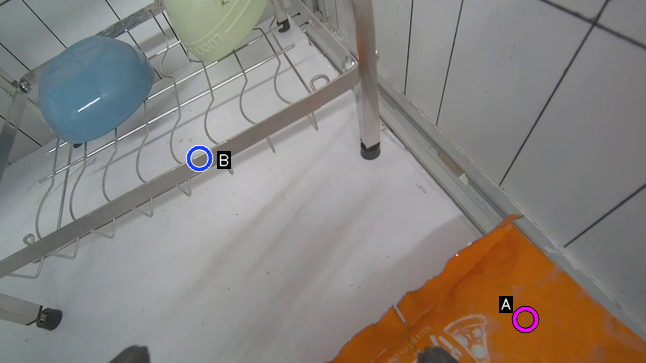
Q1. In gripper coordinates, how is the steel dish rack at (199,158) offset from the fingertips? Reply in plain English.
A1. 0.056 meters left, 0.031 meters up and 0.107 meters forward, gripper frame.

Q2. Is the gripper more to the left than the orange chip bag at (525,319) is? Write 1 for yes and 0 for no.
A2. 1

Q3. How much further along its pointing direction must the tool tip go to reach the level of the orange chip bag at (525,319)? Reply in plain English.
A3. That'd be 0.037 meters.

